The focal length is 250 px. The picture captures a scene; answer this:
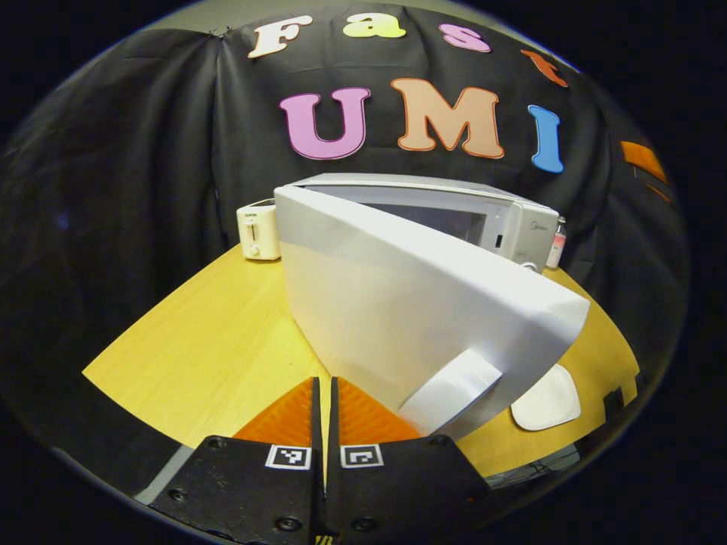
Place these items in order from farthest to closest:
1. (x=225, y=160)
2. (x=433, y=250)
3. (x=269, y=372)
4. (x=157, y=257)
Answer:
(x=225, y=160)
(x=157, y=257)
(x=269, y=372)
(x=433, y=250)

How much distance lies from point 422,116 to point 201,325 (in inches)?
32.26

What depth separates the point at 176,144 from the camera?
0.494 m

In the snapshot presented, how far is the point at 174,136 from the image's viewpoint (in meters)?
0.474

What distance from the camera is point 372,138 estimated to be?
0.622 m

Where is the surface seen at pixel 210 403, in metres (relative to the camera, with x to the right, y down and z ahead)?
(-0.187, 0.192, 0.220)

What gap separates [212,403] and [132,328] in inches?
11.12

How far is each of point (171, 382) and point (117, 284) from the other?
441 millimetres

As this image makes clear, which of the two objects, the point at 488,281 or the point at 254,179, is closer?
the point at 488,281

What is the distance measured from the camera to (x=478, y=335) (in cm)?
9.7

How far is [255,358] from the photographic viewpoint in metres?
0.310

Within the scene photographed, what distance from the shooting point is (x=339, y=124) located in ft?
2.020

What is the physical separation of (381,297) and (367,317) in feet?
0.096

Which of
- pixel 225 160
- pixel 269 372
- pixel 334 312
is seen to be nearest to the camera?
pixel 334 312

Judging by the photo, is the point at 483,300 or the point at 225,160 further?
the point at 225,160

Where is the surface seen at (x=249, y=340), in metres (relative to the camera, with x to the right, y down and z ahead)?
(-0.180, 0.125, 0.343)

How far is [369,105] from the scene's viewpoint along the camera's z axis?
56.8 centimetres

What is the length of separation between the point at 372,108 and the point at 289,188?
0.552 m

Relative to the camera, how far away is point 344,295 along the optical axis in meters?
0.197

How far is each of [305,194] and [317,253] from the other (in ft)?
0.259

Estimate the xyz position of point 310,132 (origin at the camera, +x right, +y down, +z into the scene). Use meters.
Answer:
(-0.148, -0.508, 0.634)

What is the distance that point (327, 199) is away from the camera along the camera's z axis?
0.209 m

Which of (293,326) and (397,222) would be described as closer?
(397,222)
